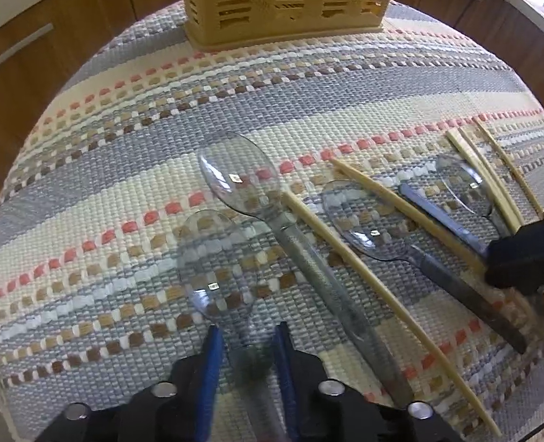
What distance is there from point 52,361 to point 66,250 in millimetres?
62

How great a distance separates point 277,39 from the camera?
205 millimetres

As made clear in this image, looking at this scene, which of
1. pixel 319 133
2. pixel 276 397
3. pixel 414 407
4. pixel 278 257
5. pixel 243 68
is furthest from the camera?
pixel 243 68

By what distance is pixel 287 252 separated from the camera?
138 mm

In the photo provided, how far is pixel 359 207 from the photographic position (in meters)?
0.150

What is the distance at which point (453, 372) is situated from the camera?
11.5cm

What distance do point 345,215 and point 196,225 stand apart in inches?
2.96

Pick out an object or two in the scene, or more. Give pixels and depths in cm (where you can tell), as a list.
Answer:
- clear spoon (219, 266)
- striped mat (107, 185): 14.8 cm

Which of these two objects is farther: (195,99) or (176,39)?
(176,39)

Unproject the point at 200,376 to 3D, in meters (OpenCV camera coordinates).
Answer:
(-0.022, 0.048, 0.080)

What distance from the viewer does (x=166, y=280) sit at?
12.9 centimetres

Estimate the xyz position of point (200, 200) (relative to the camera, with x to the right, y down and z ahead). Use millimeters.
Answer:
(-36, -11, 146)

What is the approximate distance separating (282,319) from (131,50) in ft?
0.795

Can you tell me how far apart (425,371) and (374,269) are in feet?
0.194

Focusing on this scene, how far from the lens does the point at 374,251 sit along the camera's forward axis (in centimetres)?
14.1

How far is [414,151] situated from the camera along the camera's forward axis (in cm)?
17.0

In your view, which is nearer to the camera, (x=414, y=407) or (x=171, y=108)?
(x=414, y=407)

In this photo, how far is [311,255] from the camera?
13.8 cm
